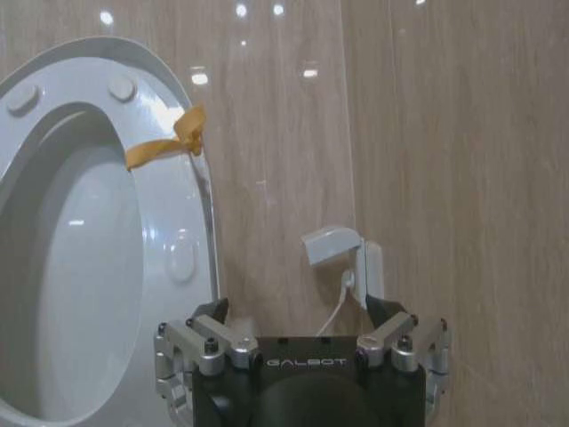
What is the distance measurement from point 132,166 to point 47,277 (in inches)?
7.18

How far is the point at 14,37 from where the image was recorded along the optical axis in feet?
2.266

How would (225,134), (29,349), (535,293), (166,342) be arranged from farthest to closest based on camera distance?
(225,134), (29,349), (535,293), (166,342)

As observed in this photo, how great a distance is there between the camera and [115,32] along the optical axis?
2.323ft

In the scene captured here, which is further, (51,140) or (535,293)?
(51,140)

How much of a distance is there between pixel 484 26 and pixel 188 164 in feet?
1.115

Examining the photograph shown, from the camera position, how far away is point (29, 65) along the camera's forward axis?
1.309 ft

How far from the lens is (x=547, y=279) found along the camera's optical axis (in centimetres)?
22.9

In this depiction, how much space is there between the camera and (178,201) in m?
0.347

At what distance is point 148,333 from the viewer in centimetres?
32.3

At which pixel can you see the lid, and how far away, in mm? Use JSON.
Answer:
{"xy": [80, 293], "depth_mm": 394}

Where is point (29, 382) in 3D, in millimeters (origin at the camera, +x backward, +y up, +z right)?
(-374, -167, -342)

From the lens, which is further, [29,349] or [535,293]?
[29,349]

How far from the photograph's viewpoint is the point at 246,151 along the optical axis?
70.6 centimetres

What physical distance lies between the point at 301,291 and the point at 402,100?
0.400m

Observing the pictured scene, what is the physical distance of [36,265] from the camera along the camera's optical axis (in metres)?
0.387

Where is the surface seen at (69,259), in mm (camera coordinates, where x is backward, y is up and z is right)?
(-398, -47, -307)

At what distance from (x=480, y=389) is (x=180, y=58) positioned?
0.763 m
